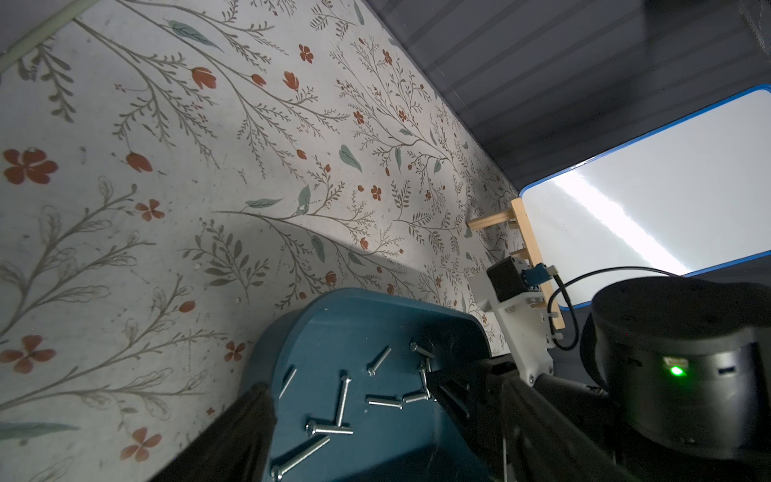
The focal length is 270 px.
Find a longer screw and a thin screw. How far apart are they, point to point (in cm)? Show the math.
Longer screw: pixel (343, 378), depth ≈ 21.7 cm
Thin screw: pixel (376, 365), depth ≈ 24.2 cm
Difference across the image ≈ 2.5 cm
Depth difference = 24.2 − 21.7 = 2.5 cm
Straight-line distance = √(difference across the image² + depth difference²) = √(2.5² + 2.5²) = 3.5 cm
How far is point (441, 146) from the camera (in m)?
0.426
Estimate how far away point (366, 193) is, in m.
0.282
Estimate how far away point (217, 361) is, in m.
0.161
